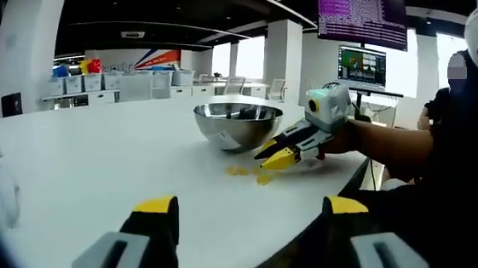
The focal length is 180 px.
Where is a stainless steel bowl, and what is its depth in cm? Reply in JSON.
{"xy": [239, 127], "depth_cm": 31.4}
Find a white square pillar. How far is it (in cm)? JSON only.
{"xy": [284, 41], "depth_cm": 450.0}
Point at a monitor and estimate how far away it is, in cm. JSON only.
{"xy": [352, 16], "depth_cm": 86.8}
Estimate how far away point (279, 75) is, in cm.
474.5
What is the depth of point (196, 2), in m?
3.524
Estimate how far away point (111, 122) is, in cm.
50.7
